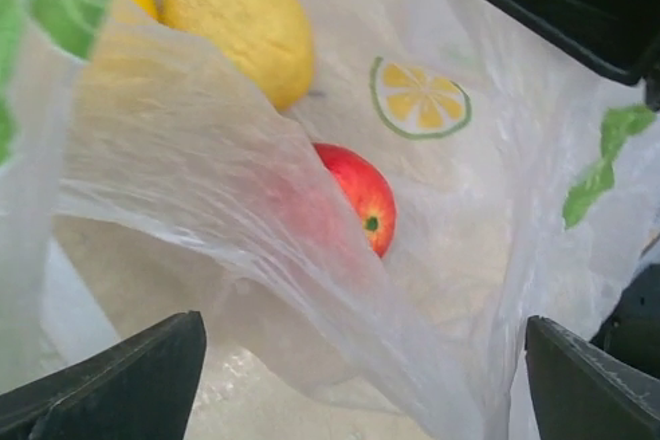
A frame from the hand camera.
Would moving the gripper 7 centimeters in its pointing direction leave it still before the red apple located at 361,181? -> yes
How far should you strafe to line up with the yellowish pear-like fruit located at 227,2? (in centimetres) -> left: 6.9
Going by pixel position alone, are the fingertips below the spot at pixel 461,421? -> no
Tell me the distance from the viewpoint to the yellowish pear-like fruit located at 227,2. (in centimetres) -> 26.7
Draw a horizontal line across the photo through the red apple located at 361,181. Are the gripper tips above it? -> no
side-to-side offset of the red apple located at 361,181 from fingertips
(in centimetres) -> left: 0.9
